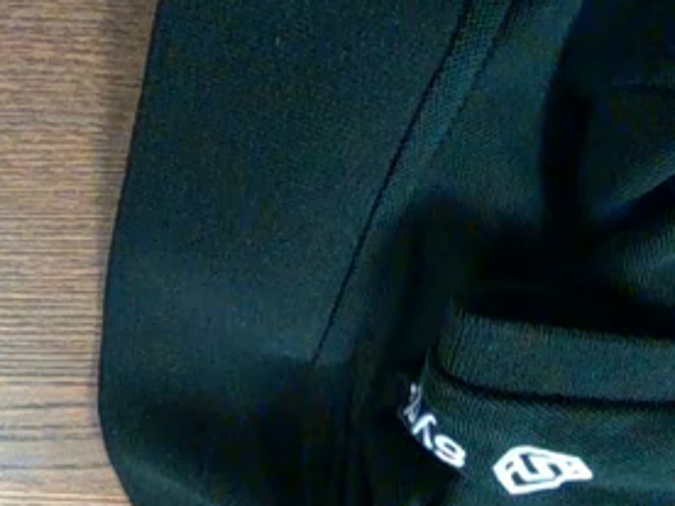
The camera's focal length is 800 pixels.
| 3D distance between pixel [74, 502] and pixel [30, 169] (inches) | 3.9 |
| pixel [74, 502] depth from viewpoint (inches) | 8.7 |
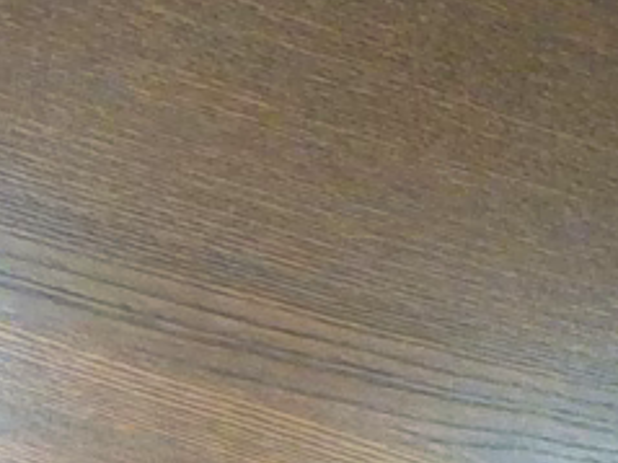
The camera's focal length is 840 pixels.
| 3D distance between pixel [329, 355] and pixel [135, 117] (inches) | 4.1 |
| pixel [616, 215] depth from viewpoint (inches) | 10.9 |
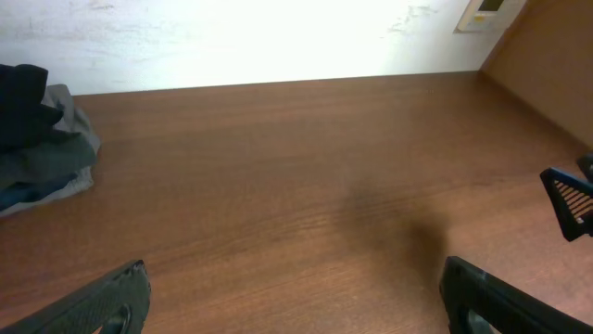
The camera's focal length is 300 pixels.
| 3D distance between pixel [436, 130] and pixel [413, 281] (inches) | 16.6 |
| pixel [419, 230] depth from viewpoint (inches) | 20.3 |
